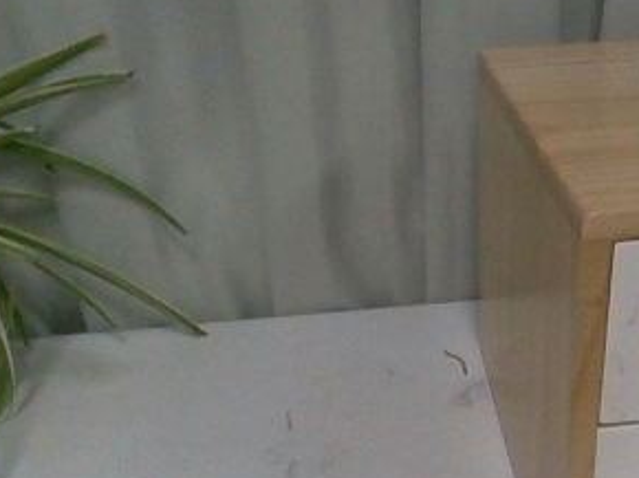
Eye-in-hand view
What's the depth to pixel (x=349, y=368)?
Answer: Depth: 607 mm.
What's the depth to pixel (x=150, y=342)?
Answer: Depth: 665 mm.
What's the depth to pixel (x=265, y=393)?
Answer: Depth: 591 mm.
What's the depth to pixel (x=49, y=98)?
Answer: Depth: 591 mm.
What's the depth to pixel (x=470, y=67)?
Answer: Depth: 583 mm.
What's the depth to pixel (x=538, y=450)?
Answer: Depth: 401 mm.
